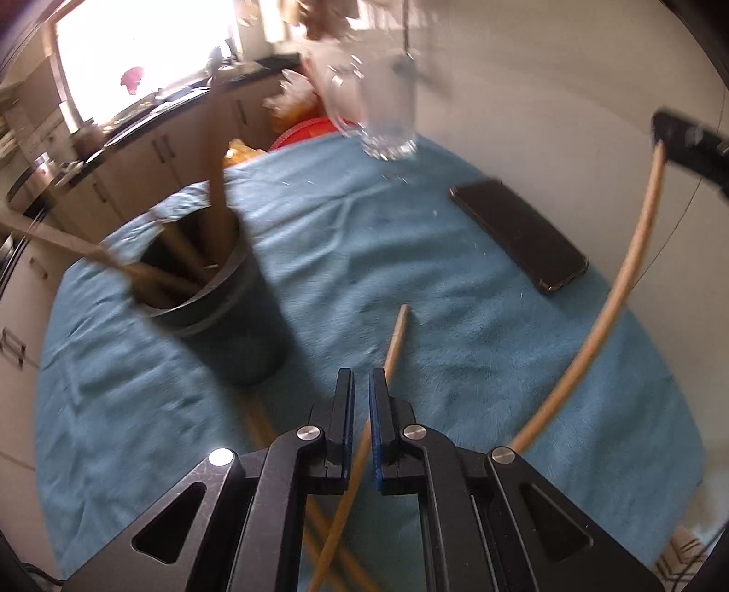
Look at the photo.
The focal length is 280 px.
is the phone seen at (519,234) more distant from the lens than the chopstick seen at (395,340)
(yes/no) Yes.
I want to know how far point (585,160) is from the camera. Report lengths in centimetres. Approx. 27.1 centimetres.
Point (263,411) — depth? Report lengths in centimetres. Approx. 17.5 centimetres.
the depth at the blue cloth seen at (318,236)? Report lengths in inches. Approx. 10.8 inches.
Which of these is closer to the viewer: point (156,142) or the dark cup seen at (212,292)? The dark cup seen at (212,292).
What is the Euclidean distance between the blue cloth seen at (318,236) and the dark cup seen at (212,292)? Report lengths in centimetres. Approx. 17.2 centimetres.
